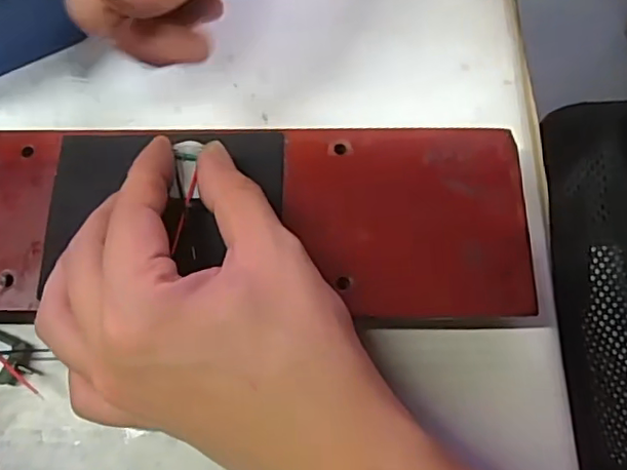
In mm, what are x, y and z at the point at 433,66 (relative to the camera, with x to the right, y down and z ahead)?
(60, -86, 306)

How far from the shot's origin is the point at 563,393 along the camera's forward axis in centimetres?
26.0

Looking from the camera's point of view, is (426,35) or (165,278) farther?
(426,35)

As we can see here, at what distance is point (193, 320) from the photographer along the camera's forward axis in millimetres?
172

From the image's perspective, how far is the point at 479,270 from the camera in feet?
0.81

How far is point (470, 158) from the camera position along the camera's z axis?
0.851 feet

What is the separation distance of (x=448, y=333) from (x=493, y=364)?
0.88 inches

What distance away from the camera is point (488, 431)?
254 millimetres

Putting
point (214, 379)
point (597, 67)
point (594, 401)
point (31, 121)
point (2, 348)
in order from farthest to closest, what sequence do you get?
point (597, 67) → point (594, 401) → point (31, 121) → point (2, 348) → point (214, 379)

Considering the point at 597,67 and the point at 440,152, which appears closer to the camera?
the point at 440,152

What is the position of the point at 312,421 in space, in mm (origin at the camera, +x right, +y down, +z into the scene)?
(-1, 54, 172)

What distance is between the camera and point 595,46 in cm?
130.6

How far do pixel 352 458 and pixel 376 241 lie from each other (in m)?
0.10

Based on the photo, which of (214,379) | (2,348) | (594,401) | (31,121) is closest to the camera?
(214,379)

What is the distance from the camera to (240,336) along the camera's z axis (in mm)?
174

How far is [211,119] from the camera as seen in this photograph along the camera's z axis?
0.29 meters

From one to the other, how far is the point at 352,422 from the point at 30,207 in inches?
6.57

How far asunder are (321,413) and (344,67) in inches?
7.56

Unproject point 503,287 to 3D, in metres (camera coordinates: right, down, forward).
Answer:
(0.075, 0.021, 0.244)

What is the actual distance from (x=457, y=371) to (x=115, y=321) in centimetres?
15.3

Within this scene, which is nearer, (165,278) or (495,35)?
(165,278)

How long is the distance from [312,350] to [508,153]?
0.14 meters

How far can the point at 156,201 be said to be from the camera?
8.06 inches
